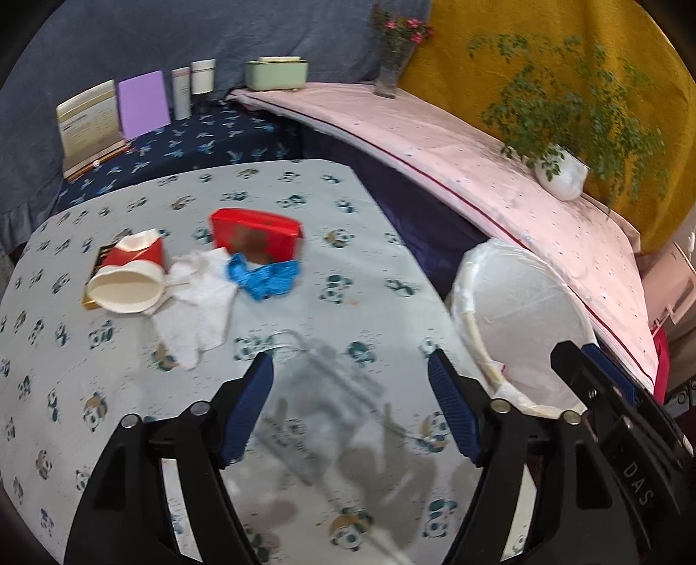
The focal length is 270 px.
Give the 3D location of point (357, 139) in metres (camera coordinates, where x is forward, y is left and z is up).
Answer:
(0.475, -0.017, 0.281)

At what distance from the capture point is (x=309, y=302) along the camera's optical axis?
245mm

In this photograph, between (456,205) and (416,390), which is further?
(456,205)

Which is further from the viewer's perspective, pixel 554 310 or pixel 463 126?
pixel 463 126

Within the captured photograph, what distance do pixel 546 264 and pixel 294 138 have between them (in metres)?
0.722

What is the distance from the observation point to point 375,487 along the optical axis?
15.0 centimetres

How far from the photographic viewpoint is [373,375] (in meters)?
0.209

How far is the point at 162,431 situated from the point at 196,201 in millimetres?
336

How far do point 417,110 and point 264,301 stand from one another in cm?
91.4

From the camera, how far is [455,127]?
0.739m

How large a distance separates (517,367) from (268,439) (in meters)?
0.439

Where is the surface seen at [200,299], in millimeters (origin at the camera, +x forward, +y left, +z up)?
(210, 131, -15)

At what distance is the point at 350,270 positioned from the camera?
279mm

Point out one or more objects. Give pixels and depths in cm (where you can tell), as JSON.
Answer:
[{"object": "blue wrapper", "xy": [265, 278], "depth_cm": 22.7}, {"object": "clear plastic bag", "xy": [317, 391]}, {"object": "white tissue", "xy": [200, 304], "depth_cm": 20.7}, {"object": "crushed red-and-white paper cup", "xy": [128, 278], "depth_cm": 17.9}, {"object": "panda tablecloth", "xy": [378, 260], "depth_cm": 29.8}, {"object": "green box", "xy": [276, 74], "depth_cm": 63.5}]

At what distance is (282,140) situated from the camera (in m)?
0.683

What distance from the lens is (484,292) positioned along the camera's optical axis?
15.65 inches

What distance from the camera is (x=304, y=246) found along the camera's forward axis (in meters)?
0.292

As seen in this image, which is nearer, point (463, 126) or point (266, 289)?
point (266, 289)
